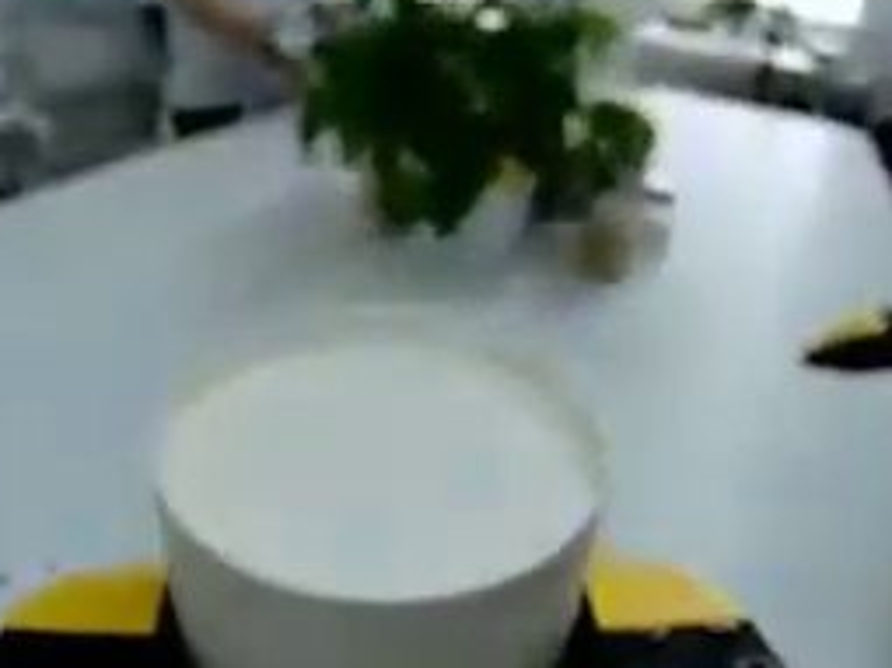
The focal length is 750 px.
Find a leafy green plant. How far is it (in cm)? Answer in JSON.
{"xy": [439, 96], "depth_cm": 68.6}
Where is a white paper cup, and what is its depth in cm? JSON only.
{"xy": [386, 491], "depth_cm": 7.7}
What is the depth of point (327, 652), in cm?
6.7
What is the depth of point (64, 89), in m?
2.420
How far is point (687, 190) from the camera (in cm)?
108.0
